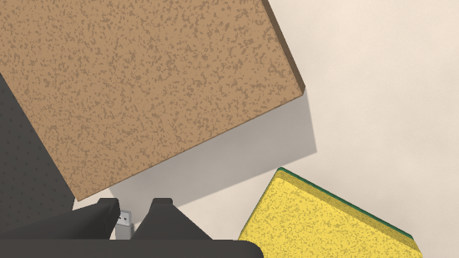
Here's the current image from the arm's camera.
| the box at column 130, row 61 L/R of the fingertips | left |
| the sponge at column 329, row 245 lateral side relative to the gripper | right |
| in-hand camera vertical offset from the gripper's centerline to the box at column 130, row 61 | up: 2 inches |
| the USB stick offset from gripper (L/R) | left: 2 inches |
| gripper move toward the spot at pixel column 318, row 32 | right: 4 inches / up: 2 inches / forward: 4 inches |
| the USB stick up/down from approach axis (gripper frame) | down: 4 inches |
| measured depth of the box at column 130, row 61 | 7 inches |
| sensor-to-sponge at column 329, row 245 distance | 8 inches |
